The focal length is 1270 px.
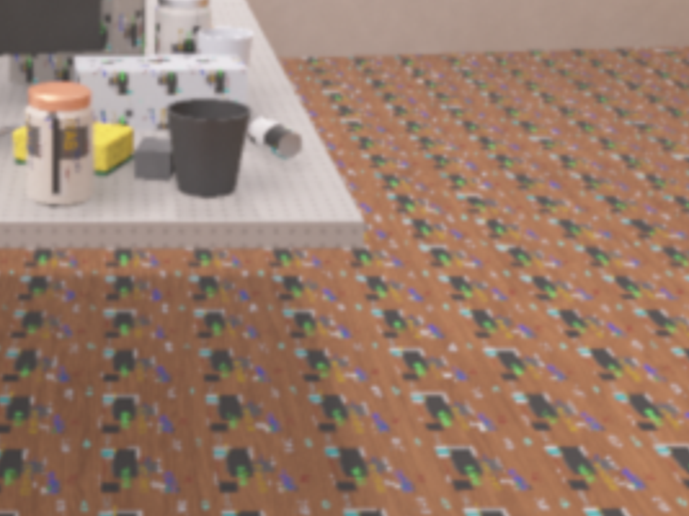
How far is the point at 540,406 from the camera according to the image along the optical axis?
220.5 centimetres

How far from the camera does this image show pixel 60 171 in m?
1.165

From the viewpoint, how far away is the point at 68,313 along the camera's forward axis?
7.892 feet

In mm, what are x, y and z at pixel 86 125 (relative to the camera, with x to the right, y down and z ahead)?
(-240, -123, 1165)

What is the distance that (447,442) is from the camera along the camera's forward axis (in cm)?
206.7

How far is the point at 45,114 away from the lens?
1.148 m

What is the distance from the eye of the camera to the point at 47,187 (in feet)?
3.839

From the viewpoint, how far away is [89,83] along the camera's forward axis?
140.7cm

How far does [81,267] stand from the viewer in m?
2.623

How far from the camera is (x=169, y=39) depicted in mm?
1553

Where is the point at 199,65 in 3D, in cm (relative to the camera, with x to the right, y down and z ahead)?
(-16.6, -22.1, 144.9)
